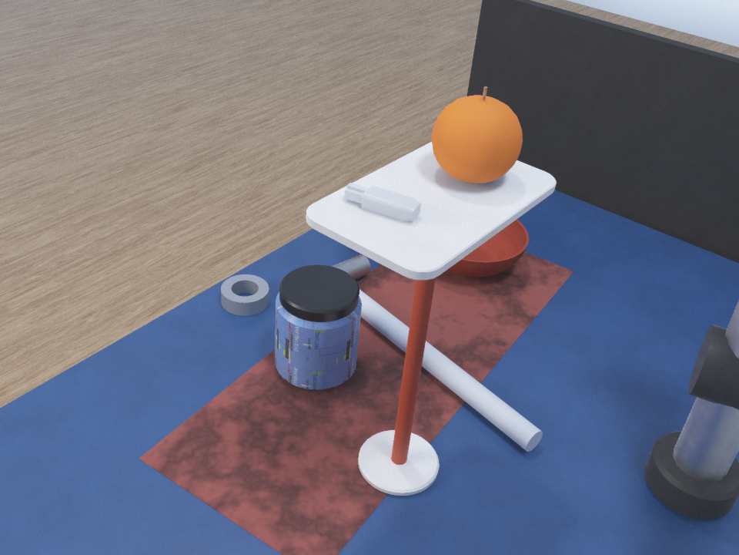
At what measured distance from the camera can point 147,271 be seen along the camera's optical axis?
241.0cm

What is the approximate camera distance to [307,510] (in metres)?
0.70

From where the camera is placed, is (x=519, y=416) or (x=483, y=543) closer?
(x=483, y=543)

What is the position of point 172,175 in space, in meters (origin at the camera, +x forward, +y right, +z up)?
(2.907, -0.732, 0.378)

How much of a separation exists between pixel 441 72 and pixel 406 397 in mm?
3493

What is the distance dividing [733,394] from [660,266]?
448mm

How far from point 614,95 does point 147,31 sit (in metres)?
3.50

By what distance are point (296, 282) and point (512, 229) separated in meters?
0.38

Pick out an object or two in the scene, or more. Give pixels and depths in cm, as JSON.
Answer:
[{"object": "hammer", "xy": [445, 366], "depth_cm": 83.5}]

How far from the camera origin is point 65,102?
3.34 m

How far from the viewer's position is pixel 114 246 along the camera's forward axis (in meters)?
2.51

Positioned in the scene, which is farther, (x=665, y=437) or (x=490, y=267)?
(x=490, y=267)

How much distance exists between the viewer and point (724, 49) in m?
4.65

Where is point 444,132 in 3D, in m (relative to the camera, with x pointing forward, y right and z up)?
(0.566, 0.054, 0.104)

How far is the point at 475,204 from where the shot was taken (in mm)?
570

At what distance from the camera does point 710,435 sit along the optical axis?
0.69 m

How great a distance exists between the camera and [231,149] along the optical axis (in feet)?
10.20
